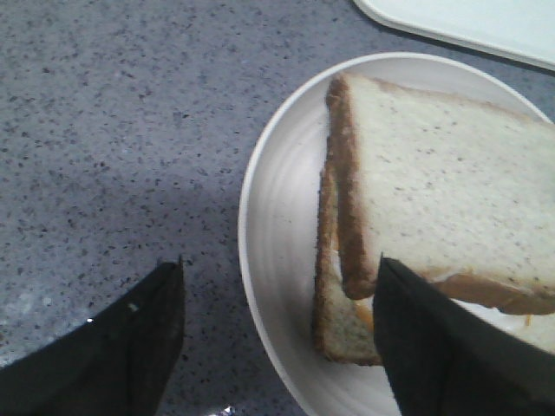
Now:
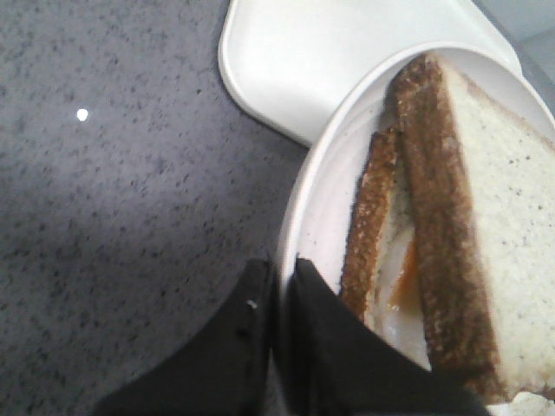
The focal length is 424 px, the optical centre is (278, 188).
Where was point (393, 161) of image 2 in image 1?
moved
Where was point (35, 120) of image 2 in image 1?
[214, 70]
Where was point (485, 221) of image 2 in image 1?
moved
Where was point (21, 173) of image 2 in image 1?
[212, 111]
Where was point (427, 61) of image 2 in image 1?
moved
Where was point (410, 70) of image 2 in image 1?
moved
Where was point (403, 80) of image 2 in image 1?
moved
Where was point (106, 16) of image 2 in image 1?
out of view
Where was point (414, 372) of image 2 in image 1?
on the gripper
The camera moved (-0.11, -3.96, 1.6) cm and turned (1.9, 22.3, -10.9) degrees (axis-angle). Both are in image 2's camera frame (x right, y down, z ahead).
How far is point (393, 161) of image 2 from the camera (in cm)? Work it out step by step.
Same point in image 1: it moved, so can't triangulate
Depth: about 16.4 cm
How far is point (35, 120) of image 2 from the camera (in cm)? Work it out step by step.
Same point in image 1: (214, 70)
Lens distortion: small
With the camera's turn undone = (214, 70) rotated by (-1.9, -22.3, 10.9) degrees = (55, 42)
Shift in y = 42 - 120 = -78 px
Pixels from centre = 42 - 188 = -146 px
Depth = (focal length * move down - pixels from centre * move ahead) / shift = (424 * (-3.96) - (-146) * 1.6) / (-78) = (-1679.04 - (-233.6)) / (-78) = -1445.44 / (-78) = 18.5 cm
